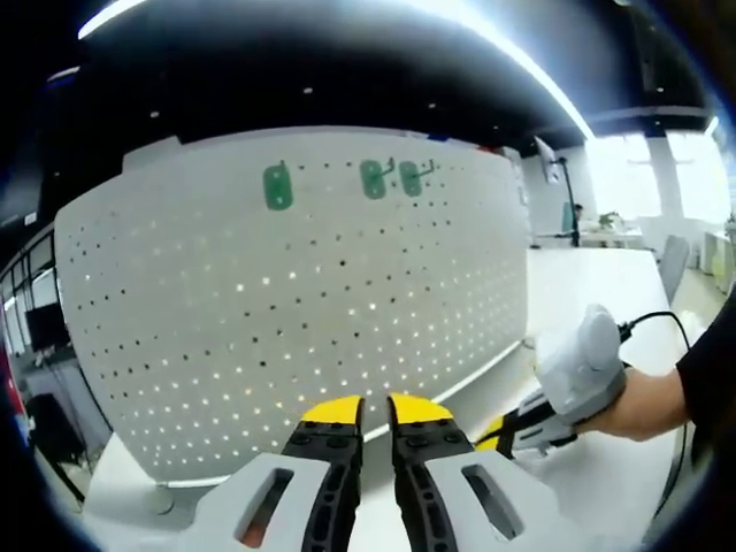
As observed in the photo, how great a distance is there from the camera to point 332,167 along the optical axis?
23.1 centimetres

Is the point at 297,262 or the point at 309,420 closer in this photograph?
the point at 309,420

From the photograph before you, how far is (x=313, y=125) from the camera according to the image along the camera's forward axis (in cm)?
264.3

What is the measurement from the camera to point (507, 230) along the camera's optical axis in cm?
37.7

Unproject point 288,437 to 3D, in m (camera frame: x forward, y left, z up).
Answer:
(0.229, 0.096, -0.181)

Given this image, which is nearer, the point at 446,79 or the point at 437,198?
the point at 437,198

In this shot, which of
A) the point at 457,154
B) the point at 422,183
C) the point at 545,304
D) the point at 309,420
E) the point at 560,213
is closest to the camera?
the point at 309,420

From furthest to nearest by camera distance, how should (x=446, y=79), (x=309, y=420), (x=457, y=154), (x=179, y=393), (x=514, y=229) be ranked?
1. (x=446, y=79)
2. (x=514, y=229)
3. (x=457, y=154)
4. (x=179, y=393)
5. (x=309, y=420)

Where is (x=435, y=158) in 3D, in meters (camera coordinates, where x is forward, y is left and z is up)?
(0.291, -0.085, 0.164)

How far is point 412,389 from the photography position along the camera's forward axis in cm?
30.3

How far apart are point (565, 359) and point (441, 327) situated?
0.201m

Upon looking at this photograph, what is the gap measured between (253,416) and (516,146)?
5396 millimetres

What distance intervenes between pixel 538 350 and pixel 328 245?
210mm

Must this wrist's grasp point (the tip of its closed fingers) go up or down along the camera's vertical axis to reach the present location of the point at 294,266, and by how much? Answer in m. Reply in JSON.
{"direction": "up", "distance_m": 0.064}

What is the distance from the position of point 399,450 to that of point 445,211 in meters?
0.296

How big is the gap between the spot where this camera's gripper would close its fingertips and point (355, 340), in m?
0.136

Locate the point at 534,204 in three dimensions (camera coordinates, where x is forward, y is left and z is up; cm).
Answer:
(358.6, -296.6, 140.0)

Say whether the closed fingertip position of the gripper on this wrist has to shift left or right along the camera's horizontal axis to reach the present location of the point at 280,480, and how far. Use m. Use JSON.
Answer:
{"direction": "left", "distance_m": 0.023}

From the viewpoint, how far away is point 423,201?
0.286 metres

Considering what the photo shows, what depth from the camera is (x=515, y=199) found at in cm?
38.9

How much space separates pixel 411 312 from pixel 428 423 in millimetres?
217

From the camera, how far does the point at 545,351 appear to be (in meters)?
0.139

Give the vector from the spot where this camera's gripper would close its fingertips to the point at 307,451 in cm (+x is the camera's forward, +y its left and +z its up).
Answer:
(-6.3, 1.7, -0.3)

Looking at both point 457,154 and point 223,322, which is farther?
point 457,154

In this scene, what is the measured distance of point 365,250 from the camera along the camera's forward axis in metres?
0.255

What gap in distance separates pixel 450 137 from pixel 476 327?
13.525ft

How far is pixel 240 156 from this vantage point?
187mm
